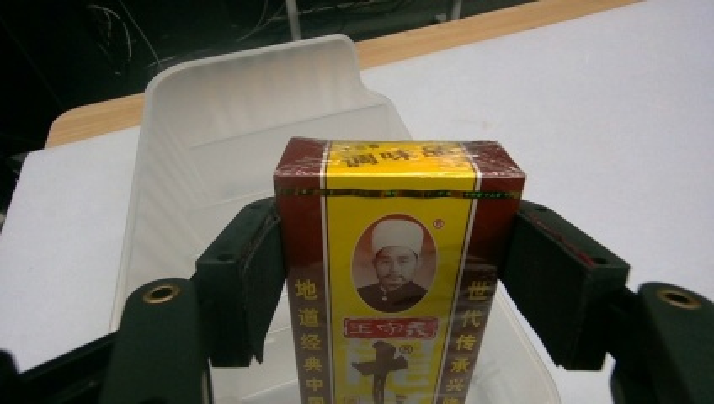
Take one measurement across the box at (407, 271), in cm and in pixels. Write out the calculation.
Physical size ≈ 5.3 cm
Edge pixels: (287, 271), (495, 271)
Apparent size = 495 − 287 = 208 px
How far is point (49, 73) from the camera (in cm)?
98.6
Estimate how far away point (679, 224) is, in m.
0.237
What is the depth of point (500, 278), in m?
0.094
